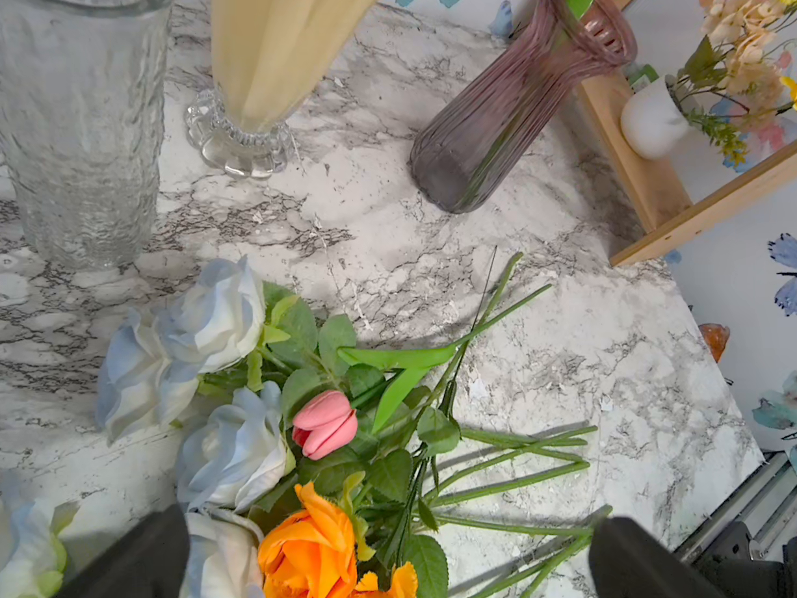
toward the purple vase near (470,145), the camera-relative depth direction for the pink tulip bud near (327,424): farther
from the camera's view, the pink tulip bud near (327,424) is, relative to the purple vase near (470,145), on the left.
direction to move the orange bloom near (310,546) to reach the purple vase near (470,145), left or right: right
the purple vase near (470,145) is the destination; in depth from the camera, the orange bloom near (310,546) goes farther
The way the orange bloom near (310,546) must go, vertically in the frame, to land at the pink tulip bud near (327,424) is up.
